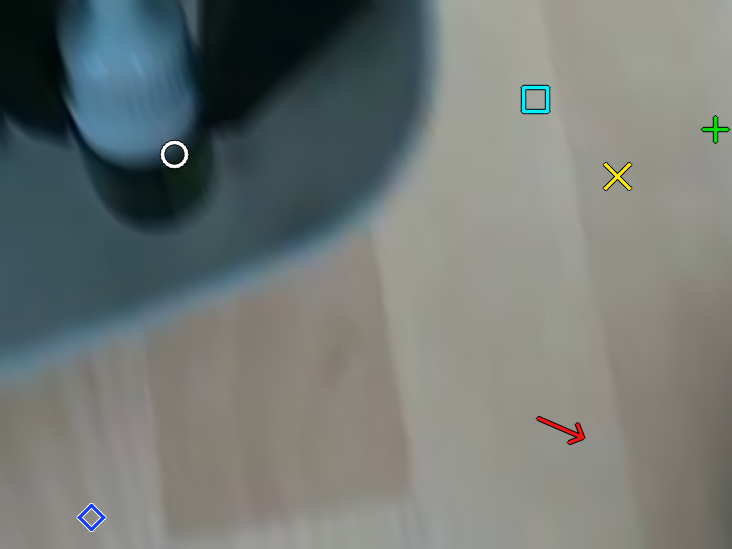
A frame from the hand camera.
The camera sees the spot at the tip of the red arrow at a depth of 166 mm.
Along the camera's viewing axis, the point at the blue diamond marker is 133 mm out.
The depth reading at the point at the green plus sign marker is 185 mm.
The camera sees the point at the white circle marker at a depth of 100 mm.
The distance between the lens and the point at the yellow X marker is 176 mm.
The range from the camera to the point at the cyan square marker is 172 mm.
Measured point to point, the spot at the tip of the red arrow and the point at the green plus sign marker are 72 mm apart.
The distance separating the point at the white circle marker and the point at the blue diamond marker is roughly 70 mm.
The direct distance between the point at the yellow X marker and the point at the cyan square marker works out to 23 mm.
